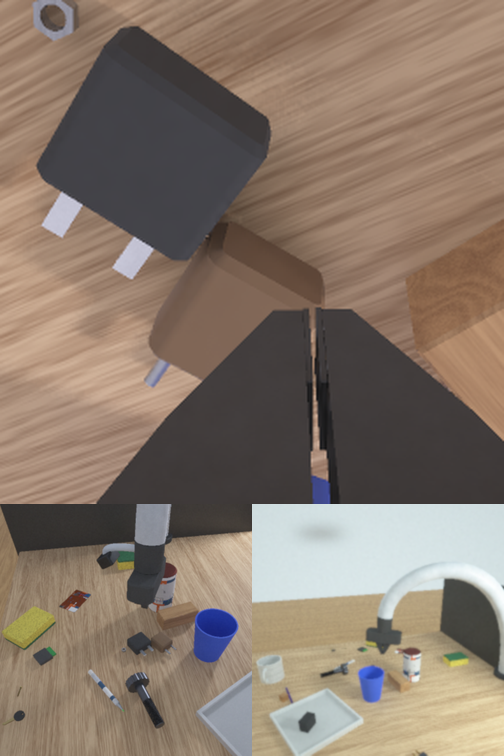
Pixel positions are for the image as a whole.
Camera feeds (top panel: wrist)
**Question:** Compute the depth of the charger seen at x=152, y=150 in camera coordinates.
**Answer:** The charger seen at x=152, y=150 sits about 18.1 cm away.

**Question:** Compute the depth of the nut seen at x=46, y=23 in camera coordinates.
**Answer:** The nut seen at x=46, y=23 sits about 19.0 cm away.

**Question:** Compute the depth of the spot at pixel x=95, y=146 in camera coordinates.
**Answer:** The spot at pixel x=95, y=146 sits about 18.2 cm away.

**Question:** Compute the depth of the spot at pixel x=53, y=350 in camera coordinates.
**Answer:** The spot at pixel x=53, y=350 sits about 24.6 cm away.

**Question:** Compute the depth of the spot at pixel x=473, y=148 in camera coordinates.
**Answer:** The spot at pixel x=473, y=148 sits about 19.8 cm away.

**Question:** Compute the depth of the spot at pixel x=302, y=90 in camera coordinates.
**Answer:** The spot at pixel x=302, y=90 sits about 19.5 cm away.

